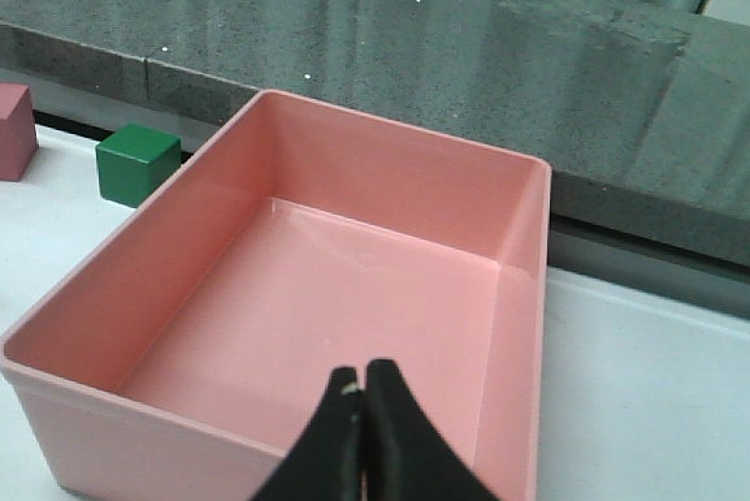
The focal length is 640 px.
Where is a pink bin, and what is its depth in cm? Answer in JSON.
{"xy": [328, 236], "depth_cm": 53.6}
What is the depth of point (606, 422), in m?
0.429
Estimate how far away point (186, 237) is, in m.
0.427
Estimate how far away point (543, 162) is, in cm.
49.1
